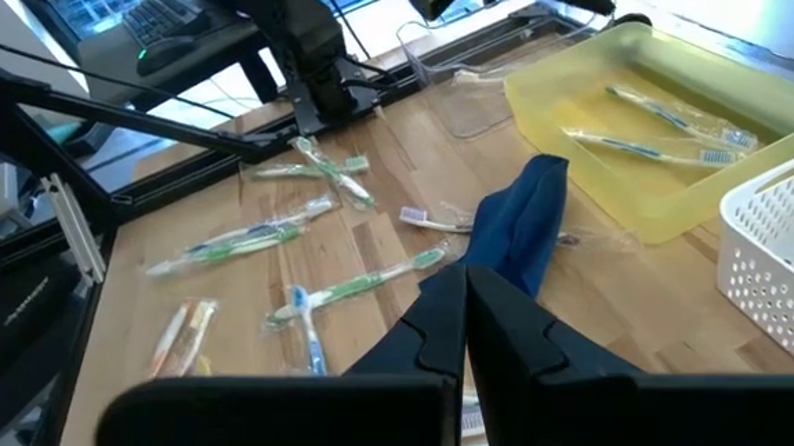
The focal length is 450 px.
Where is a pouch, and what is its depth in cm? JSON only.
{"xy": [524, 223], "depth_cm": 39.5}
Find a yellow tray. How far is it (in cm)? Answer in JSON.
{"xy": [791, 112], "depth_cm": 39.5}
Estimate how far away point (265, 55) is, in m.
0.99
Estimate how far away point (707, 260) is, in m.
0.36
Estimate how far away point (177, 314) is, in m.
0.47
